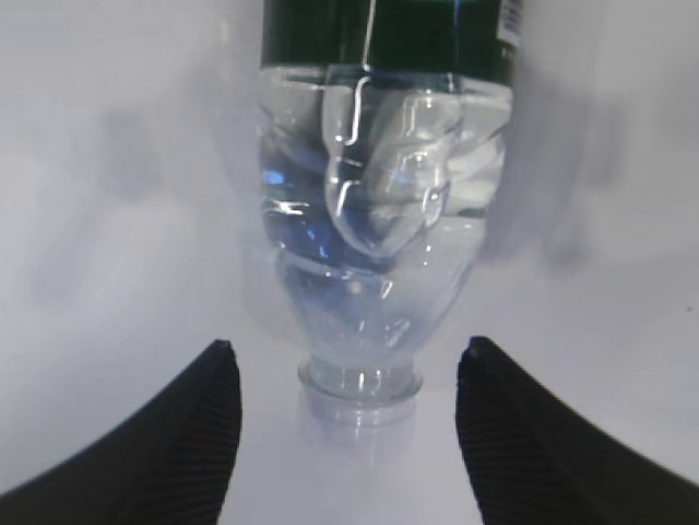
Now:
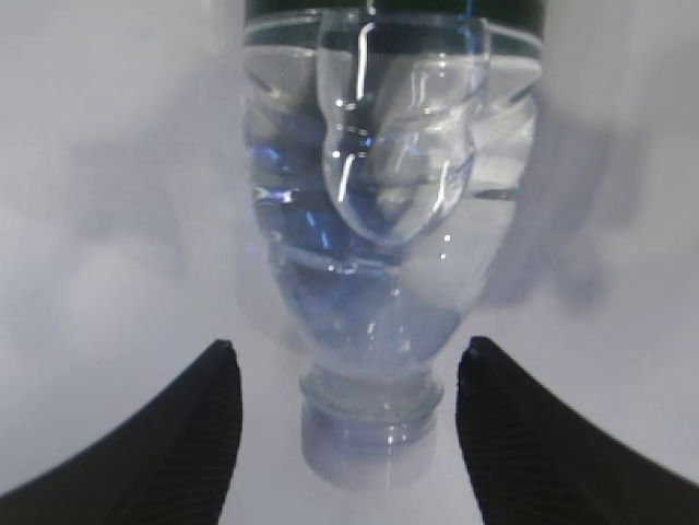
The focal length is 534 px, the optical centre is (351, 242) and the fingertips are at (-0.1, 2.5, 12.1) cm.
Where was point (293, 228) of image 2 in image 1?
[295, 239]
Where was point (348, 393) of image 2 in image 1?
[340, 381]
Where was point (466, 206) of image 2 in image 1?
[445, 222]
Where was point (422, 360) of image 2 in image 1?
[405, 354]
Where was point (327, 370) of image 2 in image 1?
[322, 362]
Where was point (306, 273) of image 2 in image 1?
[306, 278]
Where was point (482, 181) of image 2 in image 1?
[458, 201]
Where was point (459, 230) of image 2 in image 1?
[438, 241]
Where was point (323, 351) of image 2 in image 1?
[319, 345]
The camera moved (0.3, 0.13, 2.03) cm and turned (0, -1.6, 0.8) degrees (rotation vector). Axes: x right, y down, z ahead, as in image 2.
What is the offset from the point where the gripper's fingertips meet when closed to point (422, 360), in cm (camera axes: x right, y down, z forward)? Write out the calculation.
Same point in image 1: (405, 354)
Lens distortion: small
With the camera's turn undone = (405, 354) rotated by (0, 1.6, -0.8) degrees = (422, 353)
Parallax in y = 353 - 360 = -7 px, too small to triangulate
Estimated depth ≈ 11.7 cm
Right of the camera = (x - centre x) × depth / focal length = (422 - 351) × 11.7 / 534 = 1.6 cm
Down from the camera = (y - centre y) × depth / focal length = (360 - 242) × 11.7 / 534 = 2.6 cm
Offset = (right, down, depth) - fingertips = (1.6, 2.6, 11.7) - (-0.1, 2.5, 12.1) = (1.7, 0.1, -0.4) cm
Between the fingers? yes
